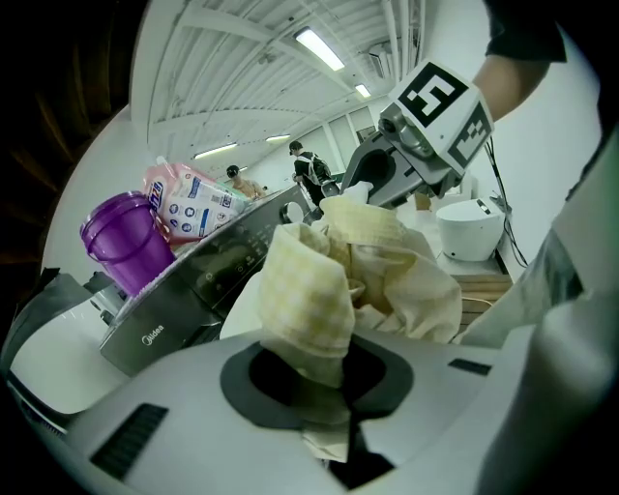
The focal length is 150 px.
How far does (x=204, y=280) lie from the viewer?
0.686 ft

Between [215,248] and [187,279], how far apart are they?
2.74 inches

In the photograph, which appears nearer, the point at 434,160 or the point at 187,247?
the point at 434,160

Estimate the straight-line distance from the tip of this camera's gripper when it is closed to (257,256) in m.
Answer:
0.22

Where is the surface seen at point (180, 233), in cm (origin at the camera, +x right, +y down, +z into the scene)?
(-28.3, -3.4, 25.7)

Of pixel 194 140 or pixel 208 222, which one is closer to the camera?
pixel 208 222

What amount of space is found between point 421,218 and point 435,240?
2.040ft

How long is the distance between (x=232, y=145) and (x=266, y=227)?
4.39 metres

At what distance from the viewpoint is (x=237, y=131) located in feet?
9.22

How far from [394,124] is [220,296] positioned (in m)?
0.34

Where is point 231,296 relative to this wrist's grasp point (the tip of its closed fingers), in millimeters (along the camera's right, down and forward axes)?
(-150, 34, 131)

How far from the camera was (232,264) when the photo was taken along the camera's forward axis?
0.25m

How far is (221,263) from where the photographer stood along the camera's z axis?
0.766 feet

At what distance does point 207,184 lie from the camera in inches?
11.31

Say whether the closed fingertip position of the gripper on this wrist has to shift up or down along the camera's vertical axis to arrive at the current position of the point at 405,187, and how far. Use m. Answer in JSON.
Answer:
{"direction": "up", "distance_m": 0.116}

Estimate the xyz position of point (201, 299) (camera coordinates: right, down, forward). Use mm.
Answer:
(-178, 83, 202)

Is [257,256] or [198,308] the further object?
[257,256]

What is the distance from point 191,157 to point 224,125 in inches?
48.83

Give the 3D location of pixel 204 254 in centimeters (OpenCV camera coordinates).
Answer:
(-17.6, 1.0, 21.4)

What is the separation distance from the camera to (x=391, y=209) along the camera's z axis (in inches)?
6.00

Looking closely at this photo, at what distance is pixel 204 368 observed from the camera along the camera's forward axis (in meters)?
0.04

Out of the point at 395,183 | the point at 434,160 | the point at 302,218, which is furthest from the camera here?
the point at 302,218

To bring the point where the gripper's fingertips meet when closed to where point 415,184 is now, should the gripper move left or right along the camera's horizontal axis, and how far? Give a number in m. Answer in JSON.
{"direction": "right", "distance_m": 0.095}

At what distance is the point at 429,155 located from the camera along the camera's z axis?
3.76 inches

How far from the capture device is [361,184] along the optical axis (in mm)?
164

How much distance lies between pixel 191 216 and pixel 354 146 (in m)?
6.07

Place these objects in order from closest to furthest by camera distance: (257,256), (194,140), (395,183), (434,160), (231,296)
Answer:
1. (434,160)
2. (395,183)
3. (231,296)
4. (257,256)
5. (194,140)
